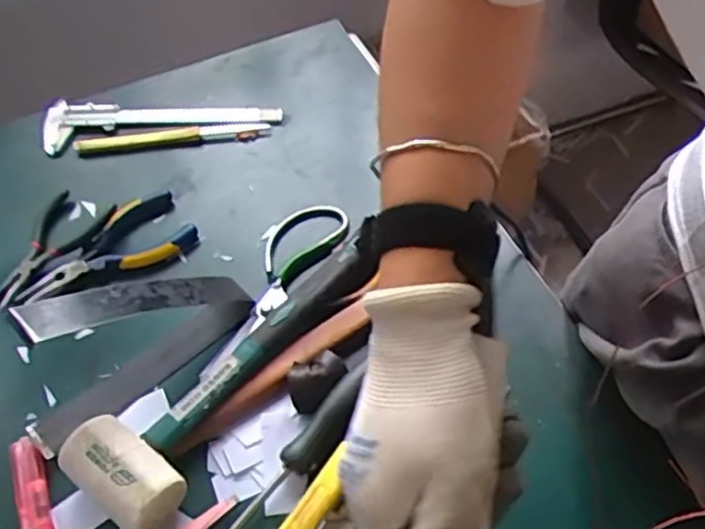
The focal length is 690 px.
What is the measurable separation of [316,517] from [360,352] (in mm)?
126

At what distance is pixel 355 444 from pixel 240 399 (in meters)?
0.217

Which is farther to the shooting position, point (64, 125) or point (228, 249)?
point (64, 125)

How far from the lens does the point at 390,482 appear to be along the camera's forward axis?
0.914ft

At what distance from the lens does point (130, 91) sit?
0.726 metres

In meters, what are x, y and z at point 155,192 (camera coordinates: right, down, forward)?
(-0.181, -0.066, 0.635)

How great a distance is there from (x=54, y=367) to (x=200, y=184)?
0.694ft

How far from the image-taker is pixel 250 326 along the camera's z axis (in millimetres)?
546

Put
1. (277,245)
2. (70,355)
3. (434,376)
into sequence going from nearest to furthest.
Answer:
(434,376), (70,355), (277,245)

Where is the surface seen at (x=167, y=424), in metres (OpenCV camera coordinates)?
(-0.127, 0.110, 0.475)

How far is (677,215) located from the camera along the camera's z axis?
1.263 feet

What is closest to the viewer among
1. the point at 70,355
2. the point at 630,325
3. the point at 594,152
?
the point at 630,325

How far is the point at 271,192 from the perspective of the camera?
0.643 meters

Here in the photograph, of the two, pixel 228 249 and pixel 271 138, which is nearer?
pixel 228 249

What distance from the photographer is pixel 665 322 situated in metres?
0.398

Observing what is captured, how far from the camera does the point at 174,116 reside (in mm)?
694

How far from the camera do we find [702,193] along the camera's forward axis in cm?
36.1

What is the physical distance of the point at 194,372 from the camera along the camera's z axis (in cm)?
52.8

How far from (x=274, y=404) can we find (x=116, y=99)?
388 mm

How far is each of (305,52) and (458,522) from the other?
597 mm

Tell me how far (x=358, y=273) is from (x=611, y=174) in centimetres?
142.0

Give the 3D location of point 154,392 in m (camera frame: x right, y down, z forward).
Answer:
(-0.148, 0.095, 0.517)

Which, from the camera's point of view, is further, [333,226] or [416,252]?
[333,226]
